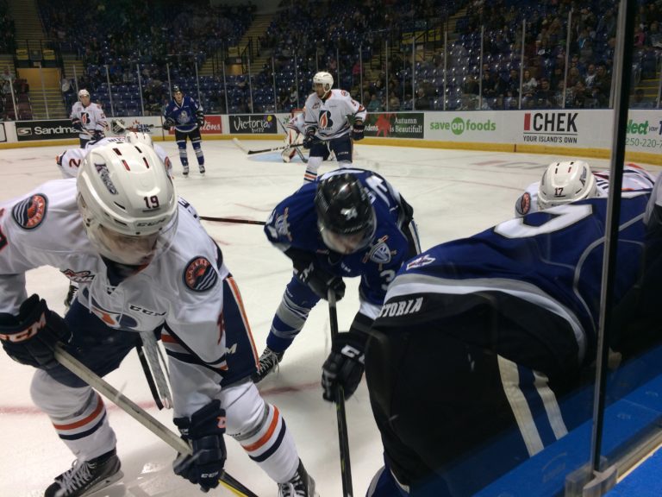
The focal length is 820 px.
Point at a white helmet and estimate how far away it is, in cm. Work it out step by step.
Position in the image: (127, 203)
Edges: (110, 143), (143, 265)
Size in pixels = √((143 - 110)² + (265 - 143)²) = 126 px
Real size ≈ 32.2 cm
Distance = focal length × real size / size in pixels = 820 × 32.2 / 126 = 209.6 cm
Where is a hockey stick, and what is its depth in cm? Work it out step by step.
Position in the image: (340, 407)
Edges: (330, 288), (347, 495)
Size in pixels = √((347 - 330)² + (495 - 288)²) = 208 px
Real size ≈ 67.7 cm
Distance = focal length × real size / size in pixels = 820 × 67.7 / 208 = 266.9 cm
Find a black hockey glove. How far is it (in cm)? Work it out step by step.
Position in the image: (202, 446)
Edges: (200, 488), (207, 404)
Size in pixels = √((207 - 200)² + (488 - 404)²) = 84 px
Real size ≈ 23.2 cm
Distance = focal length × real size / size in pixels = 820 × 23.2 / 84 = 226.5 cm
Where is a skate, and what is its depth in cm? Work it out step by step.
Position in the image: (298, 485)
Edges: (278, 493), (314, 480)
Size in pixels = √((314 - 278)² + (493 - 480)²) = 38 px
Real size ≈ 11.4 cm
Distance = focal length × real size / size in pixels = 820 × 11.4 / 38 = 246.0 cm
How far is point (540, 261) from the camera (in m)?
1.497
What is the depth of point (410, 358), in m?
1.553
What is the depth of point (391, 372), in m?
1.590
